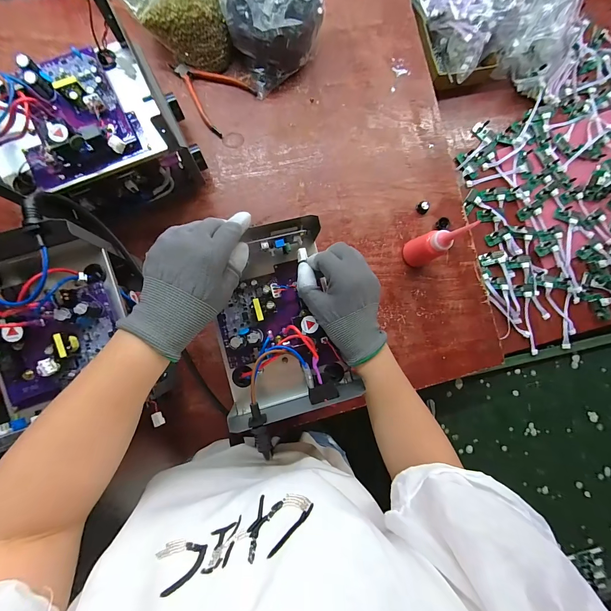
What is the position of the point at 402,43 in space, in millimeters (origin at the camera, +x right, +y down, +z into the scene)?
(179, -487, 557)

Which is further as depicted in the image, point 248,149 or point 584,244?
point 584,244

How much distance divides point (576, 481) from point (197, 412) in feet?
2.691

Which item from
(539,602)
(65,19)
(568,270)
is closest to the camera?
(539,602)

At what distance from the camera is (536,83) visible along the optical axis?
25.26 inches

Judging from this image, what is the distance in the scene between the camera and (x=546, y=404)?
0.657 metres

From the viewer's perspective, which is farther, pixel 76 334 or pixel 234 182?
pixel 234 182

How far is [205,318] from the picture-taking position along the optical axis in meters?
0.280

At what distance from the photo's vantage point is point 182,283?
0.264m

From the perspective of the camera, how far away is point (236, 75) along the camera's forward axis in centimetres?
52.9

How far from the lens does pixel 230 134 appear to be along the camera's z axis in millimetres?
524

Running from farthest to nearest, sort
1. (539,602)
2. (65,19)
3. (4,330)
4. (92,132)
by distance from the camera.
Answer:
(65,19) > (92,132) > (4,330) > (539,602)

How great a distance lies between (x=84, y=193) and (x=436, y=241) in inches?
20.36

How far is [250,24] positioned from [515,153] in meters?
0.589

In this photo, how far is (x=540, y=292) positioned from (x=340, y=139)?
51.7cm

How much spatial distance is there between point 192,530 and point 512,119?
91.4 cm

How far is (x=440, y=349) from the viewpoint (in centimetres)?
53.9

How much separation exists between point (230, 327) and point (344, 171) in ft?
1.167

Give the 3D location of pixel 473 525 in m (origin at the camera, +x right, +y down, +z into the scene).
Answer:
(0.116, 0.152, 0.207)

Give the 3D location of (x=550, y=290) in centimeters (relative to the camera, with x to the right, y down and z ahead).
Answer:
(52.1, -3.3, 63.9)

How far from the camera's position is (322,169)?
21.03 inches

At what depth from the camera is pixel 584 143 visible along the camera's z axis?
0.661 m

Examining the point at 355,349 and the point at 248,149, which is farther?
the point at 248,149
